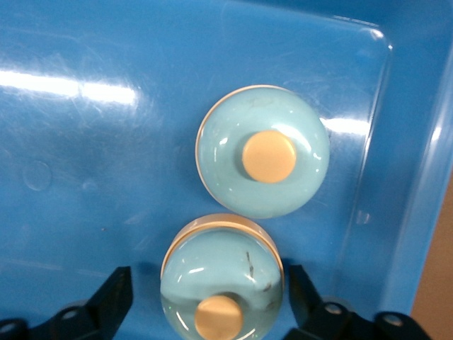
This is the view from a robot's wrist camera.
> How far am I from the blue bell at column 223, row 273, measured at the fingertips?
About 5.1 cm.
